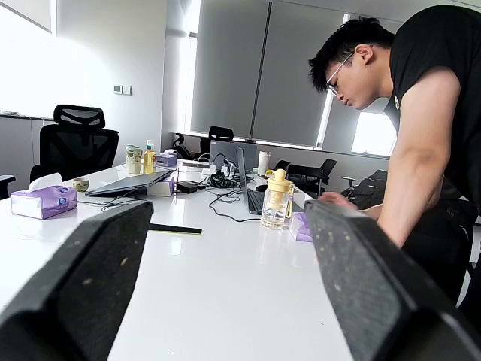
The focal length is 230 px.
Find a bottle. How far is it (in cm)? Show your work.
Position in the image: (276, 198)
Opposite edges: (270, 228), (282, 169)
Size in pixels = sqrt((282 - 270)^2 + (228 - 169)^2) = 60 px
Physical size: about 18.5 cm
Distance = focal length * physical size / size in pixels = 230 * 18.5 / 60 = 70.9 cm
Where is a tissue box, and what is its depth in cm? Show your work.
Position in the image: (42, 203)
Opposite edges: (42, 189), (46, 217)
Size in pixels = sqrt((46 - 42)^2 + (217 - 189)^2) = 28 px
Physical size: about 7.6 cm
Distance = focal length * physical size / size in pixels = 230 * 7.6 / 28 = 62.4 cm
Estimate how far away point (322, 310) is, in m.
0.389
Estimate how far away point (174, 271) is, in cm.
44.0
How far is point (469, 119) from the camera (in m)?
0.465
